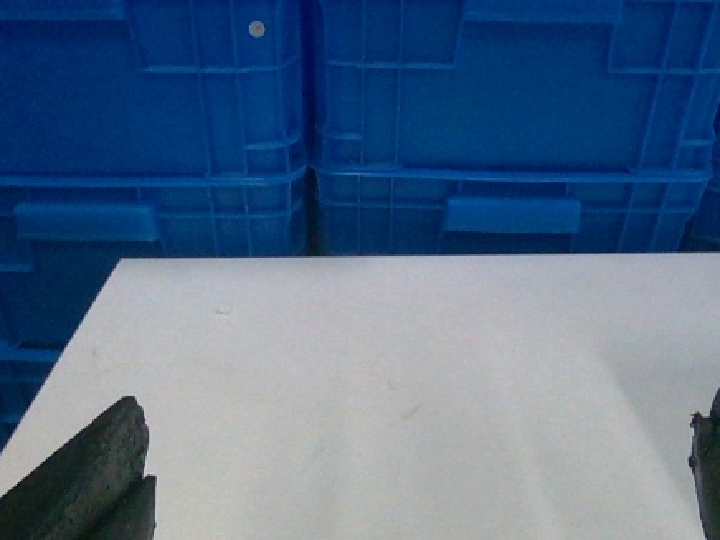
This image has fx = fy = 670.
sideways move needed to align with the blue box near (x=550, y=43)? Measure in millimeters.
120 millimeters to the right.

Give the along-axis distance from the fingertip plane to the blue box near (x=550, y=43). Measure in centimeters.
About 40.7 centimeters.

